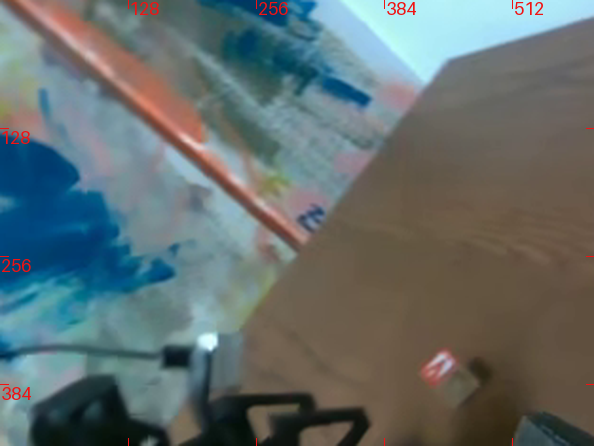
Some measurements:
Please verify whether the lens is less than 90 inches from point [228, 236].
Yes

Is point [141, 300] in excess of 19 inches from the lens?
Yes

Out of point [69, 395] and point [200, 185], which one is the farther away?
Point [200, 185]

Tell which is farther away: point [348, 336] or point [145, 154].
Point [145, 154]

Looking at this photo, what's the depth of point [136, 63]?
46 inches

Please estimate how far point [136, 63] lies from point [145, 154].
7 inches

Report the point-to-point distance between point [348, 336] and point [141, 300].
23 inches

